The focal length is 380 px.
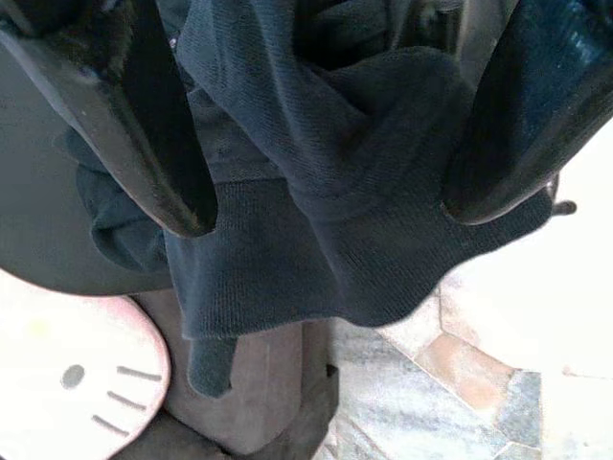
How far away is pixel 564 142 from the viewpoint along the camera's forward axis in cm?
6.6

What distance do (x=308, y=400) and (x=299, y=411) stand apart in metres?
0.033

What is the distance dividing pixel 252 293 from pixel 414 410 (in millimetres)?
848

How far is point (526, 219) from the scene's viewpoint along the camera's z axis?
10.6 cm

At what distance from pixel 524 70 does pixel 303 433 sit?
0.743 meters

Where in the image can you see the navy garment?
(325, 144)

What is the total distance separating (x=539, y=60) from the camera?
0.215ft

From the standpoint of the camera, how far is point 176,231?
96 mm

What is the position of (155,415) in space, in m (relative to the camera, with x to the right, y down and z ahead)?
(-0.248, 0.297, 0.608)

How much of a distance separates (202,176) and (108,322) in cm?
56.4

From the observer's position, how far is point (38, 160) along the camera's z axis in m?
0.290

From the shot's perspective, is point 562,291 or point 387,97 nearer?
point 387,97

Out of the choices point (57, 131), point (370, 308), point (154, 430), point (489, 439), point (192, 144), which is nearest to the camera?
point (192, 144)

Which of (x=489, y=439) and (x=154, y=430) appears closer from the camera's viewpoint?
(x=154, y=430)

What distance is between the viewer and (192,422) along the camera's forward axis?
0.616 meters

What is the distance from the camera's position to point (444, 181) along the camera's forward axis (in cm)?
10.2

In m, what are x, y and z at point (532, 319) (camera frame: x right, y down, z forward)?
(0.412, 0.156, 0.678)

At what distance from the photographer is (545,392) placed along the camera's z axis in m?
0.683
